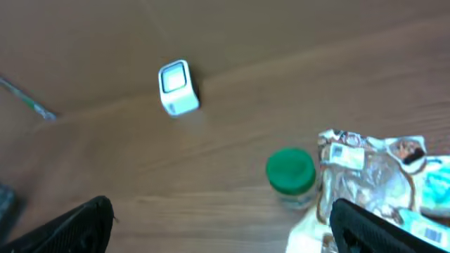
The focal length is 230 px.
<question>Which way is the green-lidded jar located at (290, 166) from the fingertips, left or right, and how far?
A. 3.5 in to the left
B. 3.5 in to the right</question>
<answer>B</answer>
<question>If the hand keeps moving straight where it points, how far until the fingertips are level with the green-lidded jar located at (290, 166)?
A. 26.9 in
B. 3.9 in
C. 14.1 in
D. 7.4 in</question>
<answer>D</answer>
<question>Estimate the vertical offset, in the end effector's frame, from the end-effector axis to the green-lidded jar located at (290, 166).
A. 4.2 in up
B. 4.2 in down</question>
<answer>B</answer>
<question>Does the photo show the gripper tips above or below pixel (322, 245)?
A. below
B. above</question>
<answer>B</answer>
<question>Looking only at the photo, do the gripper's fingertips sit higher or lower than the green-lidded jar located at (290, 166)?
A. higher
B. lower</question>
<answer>B</answer>
